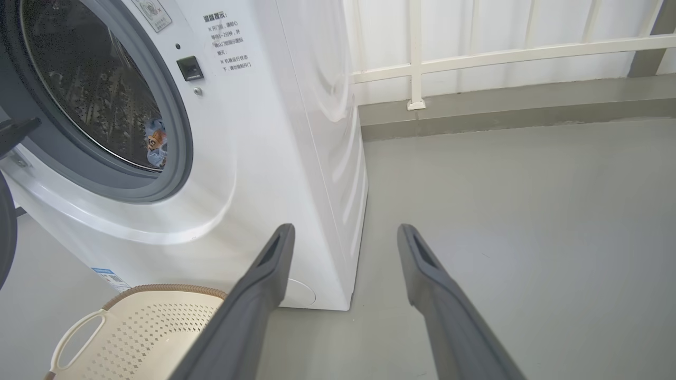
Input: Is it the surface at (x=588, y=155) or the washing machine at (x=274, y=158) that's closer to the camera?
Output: the washing machine at (x=274, y=158)
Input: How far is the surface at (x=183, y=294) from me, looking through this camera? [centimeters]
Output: 45.0 cm
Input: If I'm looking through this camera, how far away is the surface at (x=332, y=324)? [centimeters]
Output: 46.2 cm
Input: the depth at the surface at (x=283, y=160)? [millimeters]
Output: 276 mm
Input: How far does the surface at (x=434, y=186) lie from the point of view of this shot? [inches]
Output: 28.0 in
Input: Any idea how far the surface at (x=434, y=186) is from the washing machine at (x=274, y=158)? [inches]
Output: 21.6 in
